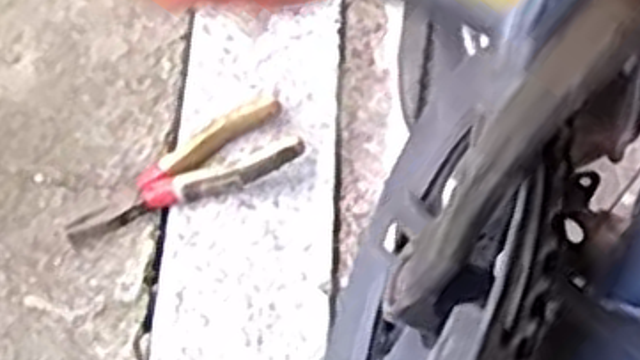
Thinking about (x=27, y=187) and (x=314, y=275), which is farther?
(x=27, y=187)

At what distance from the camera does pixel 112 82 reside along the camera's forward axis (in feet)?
2.819

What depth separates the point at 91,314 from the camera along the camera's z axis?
748 millimetres

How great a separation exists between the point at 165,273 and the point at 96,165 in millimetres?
111

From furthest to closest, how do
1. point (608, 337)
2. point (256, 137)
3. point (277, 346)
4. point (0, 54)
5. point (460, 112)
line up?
point (0, 54)
point (256, 137)
point (277, 346)
point (460, 112)
point (608, 337)

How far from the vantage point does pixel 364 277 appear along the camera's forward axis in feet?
1.551

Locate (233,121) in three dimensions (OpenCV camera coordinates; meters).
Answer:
(-0.061, -0.041, 0.800)

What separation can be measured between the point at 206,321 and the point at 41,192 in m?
0.172

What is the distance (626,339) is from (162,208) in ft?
1.480

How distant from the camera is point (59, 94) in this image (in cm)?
86.4

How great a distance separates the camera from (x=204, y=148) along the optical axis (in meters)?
0.792

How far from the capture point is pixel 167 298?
742 mm

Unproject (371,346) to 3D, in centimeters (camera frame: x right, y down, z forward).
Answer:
(2.0, 6.6, 45.4)

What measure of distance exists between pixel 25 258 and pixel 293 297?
0.194 metres

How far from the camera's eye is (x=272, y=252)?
2.460ft

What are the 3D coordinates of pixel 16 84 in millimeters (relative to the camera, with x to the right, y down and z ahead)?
(-235, -74, 879)

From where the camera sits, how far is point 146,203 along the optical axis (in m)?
0.772

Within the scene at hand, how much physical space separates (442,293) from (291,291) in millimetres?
363

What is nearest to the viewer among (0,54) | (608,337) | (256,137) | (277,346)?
(608,337)

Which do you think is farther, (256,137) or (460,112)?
(256,137)

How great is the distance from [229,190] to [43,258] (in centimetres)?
13.7

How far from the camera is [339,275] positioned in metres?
0.744

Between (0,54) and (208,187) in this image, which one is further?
(0,54)
